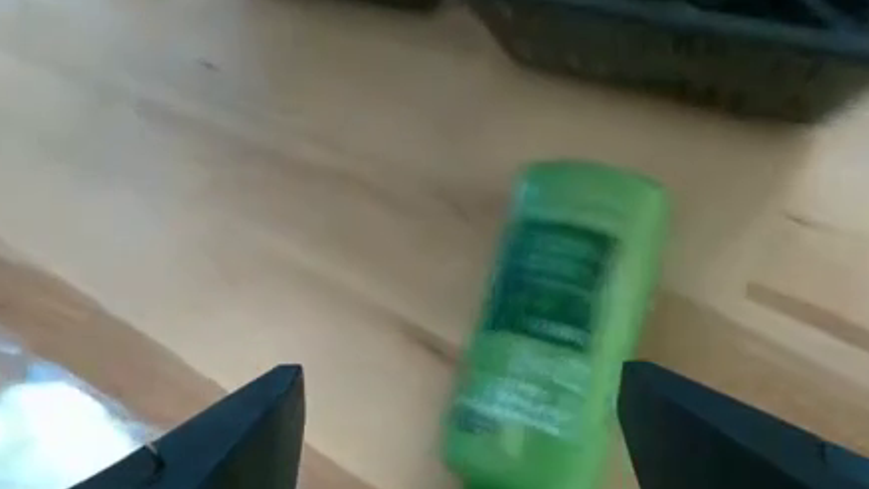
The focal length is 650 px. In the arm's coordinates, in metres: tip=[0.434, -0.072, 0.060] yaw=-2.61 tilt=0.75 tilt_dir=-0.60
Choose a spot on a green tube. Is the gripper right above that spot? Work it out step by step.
Green tube: pixel (543, 358)
Spot straight below the gripper: (522, 407)
Gap right in the picture: about 0.005 m
Gap up in the picture: about 0.011 m
Picture right, in the arm's axes = (cos(yaw), sin(yaw)) = (cos(-2.61), sin(-2.61)) = (-0.862, -0.507)
Picture up, in the arm's axes = (-sin(yaw), cos(yaw)) = (0.507, -0.862)
Move = gap right * picture right + gap up * picture up = 0.005 * (-0.862, -0.507) + 0.011 * (0.507, -0.862) = (0.001, -0.012) m
Goal = tip + move = (0.434, -0.072) + (0.001, -0.012) = (0.435, -0.084) m
Distance to move = sqrt(0.001^2 + (-0.012)^2) = 0.012 m
Lined up (within 0.02 m)? 0.012 < 0.02, so yes
